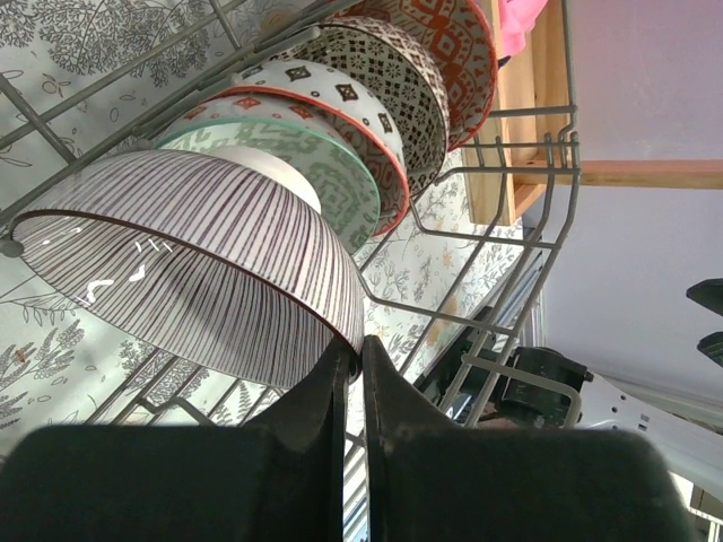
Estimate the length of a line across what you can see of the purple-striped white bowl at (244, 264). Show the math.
True size: about 8.8 cm
Edge pixels: (52, 188), (362, 329)
Apparent size = sqrt((362 - 52)^2 + (329 - 188)^2) = 341 px
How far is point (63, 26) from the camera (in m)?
0.21
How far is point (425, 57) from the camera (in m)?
0.22
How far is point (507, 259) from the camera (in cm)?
66.5
